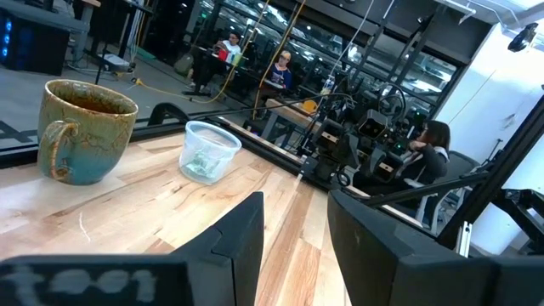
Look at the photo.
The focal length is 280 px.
Q: Side offset from my fingertips to the mug at (87, 114) in centimetres? A rough figure will do. Tell me briefly.
A: Something like 22 cm to the left.
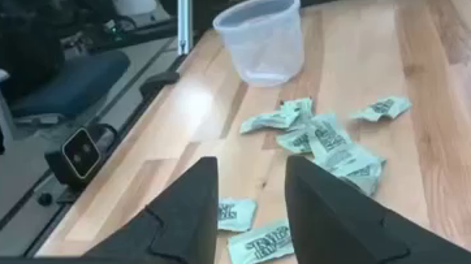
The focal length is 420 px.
Q: Side offset from my fingertips to the pale green packet at (258, 246) in centimetres? A rough figure will do. Tell me briefly.
A: Something like 2 cm to the right.
